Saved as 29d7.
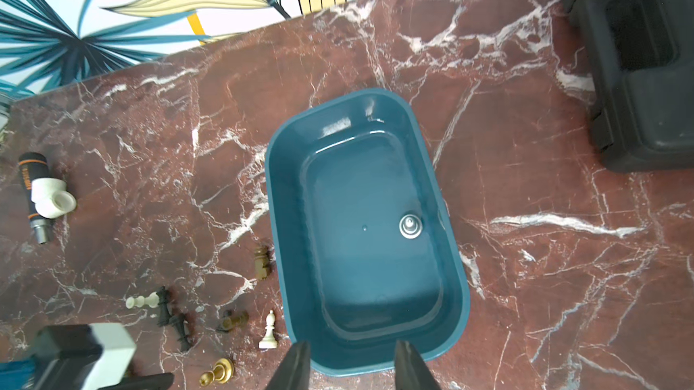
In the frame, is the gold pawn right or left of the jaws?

left

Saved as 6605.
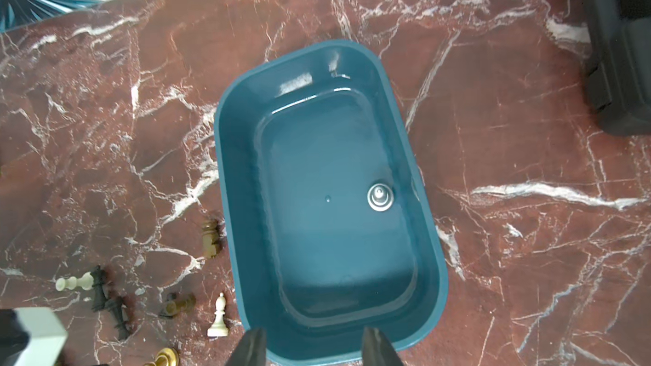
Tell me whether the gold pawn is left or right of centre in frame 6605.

left

